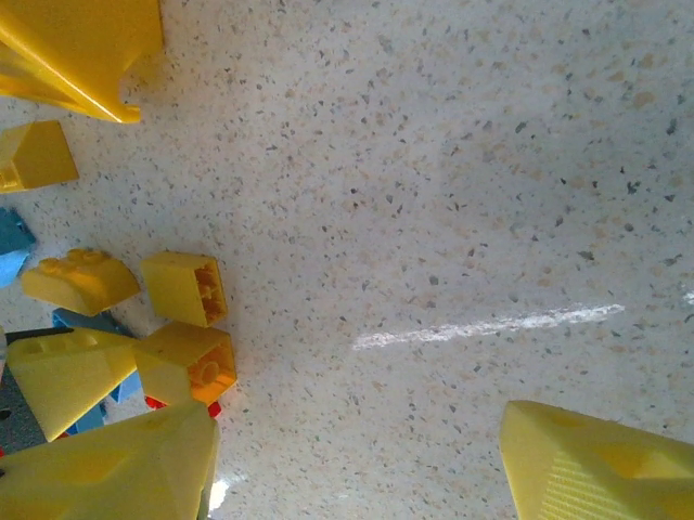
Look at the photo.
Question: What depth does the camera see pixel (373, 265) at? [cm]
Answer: 16.6 centimetres.

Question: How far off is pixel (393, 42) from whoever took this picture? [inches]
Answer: 5.2 inches.

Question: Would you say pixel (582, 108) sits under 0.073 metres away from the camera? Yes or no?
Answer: No.

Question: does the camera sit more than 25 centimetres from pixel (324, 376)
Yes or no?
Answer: No.

